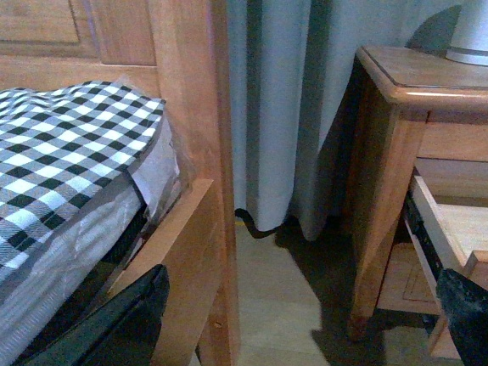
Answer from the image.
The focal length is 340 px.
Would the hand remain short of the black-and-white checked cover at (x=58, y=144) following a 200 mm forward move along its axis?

Nope

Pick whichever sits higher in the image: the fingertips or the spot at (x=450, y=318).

The fingertips.

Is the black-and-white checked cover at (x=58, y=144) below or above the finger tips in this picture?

Above.

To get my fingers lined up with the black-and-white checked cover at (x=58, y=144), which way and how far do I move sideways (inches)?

6.5 in to the left.

